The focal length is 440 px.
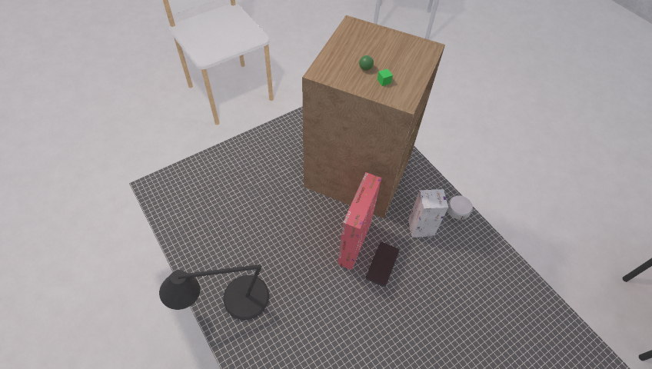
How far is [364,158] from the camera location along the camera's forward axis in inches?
52.83

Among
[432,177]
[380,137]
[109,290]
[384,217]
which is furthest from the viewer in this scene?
[109,290]

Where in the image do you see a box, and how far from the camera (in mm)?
(358, 220), 1227 mm

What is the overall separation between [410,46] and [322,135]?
36.3 cm

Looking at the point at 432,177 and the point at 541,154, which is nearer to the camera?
the point at 432,177

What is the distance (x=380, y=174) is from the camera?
1.370 m

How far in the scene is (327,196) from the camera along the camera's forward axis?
1600 millimetres

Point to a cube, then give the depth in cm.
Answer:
(384, 77), 115.5 cm

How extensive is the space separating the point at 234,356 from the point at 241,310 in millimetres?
131

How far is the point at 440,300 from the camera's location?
1.394 m

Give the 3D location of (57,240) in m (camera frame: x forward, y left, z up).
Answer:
(2.210, 1.348, -0.280)

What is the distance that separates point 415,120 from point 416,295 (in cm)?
55.2

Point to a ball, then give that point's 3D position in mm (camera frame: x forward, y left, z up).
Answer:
[366,62], at (1177, -108, 326)

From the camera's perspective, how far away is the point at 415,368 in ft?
4.188

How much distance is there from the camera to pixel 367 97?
1.150m

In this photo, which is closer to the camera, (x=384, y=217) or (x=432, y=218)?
(x=432, y=218)

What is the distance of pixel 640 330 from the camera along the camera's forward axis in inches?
80.68

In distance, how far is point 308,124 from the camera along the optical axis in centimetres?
132.7

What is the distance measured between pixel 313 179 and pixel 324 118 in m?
0.332

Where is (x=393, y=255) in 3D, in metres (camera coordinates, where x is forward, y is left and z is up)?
(1.468, -0.224, -0.237)
